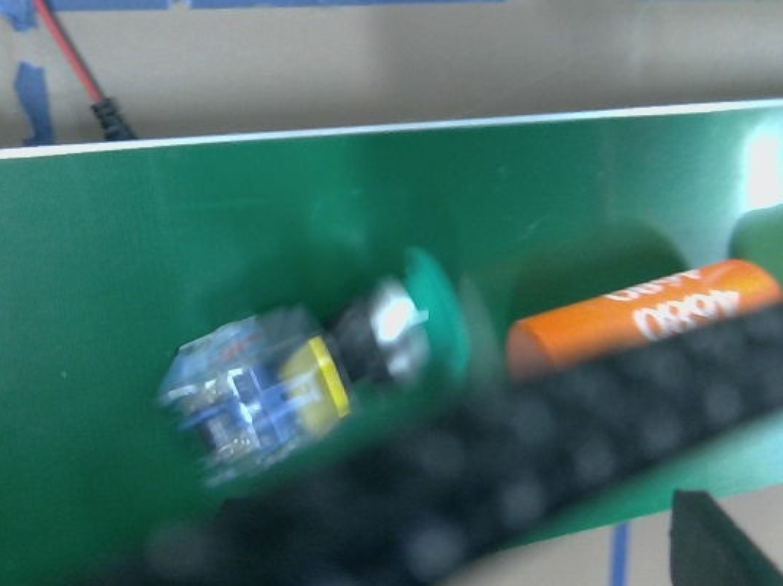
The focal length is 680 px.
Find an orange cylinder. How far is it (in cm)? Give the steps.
Location: (659, 308)
Edge pixels: (508, 353), (770, 275)
Size in the image = sqrt((770 - 508)^2 + (353 - 275)^2) = 273 px
Real size: about 9.5 cm
Depth = focal length * real size / size in the image = 680 * 9.5 / 273 = 23.7 cm
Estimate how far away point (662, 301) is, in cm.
22.1
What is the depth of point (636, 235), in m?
0.229
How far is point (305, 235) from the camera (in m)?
0.197
